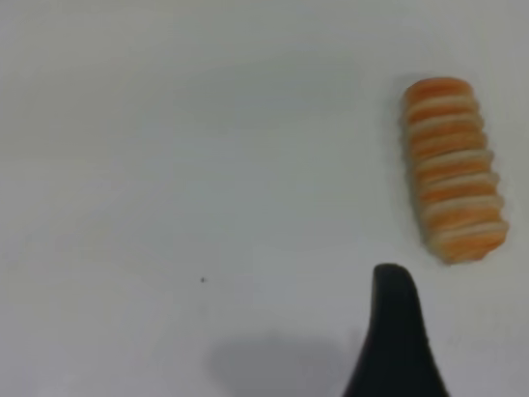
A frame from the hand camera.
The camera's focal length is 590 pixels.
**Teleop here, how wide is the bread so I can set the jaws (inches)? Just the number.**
2.5

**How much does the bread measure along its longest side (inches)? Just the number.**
5.9

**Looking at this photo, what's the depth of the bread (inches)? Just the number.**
17.7

